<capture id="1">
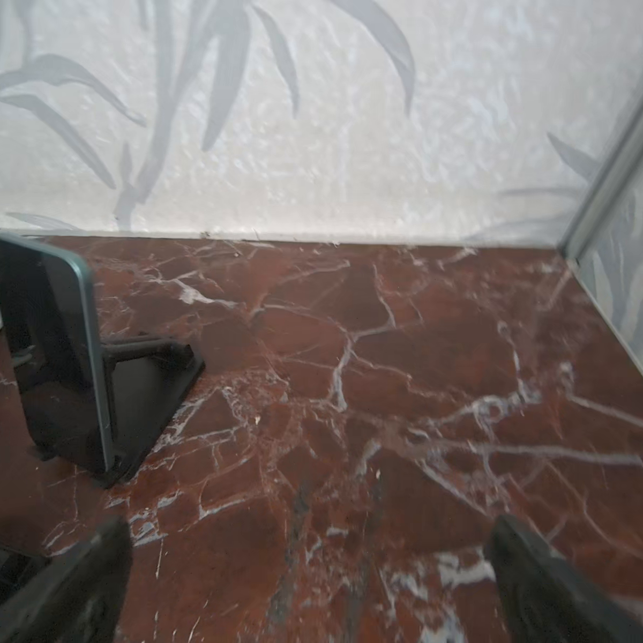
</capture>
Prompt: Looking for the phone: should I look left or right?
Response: left

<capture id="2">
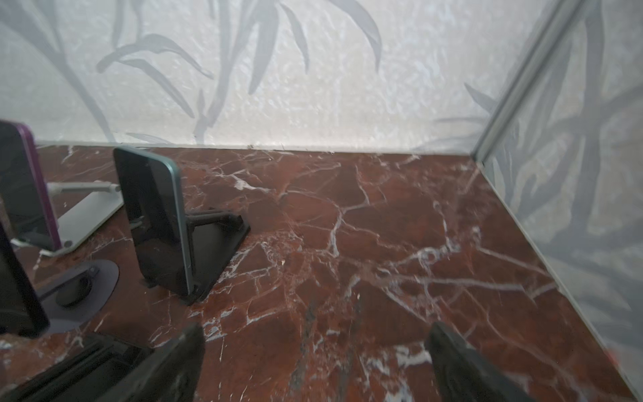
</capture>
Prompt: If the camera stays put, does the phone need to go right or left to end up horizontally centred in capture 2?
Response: right

